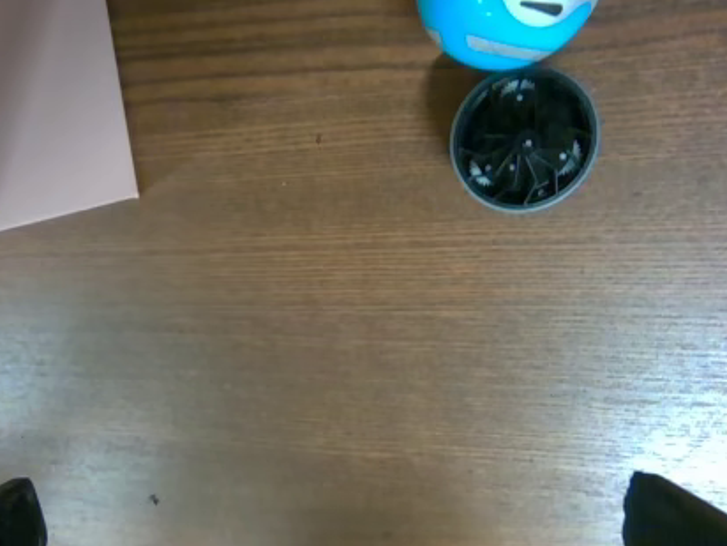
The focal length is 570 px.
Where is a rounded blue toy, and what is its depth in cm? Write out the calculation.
Location: (496, 25)
Opposite edges: (426, 27), (581, 27)
Span in the image = 581 - 426 = 155 px
Physical span ≈ 4.9 cm
Depth = focal length × physical span / span in the image = 570 × 4.9 / 155 = 18.0 cm
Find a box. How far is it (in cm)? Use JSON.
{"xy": [11, 115], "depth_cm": 19.6}
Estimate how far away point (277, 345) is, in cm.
28.4
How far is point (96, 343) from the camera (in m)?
0.308
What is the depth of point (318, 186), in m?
0.256
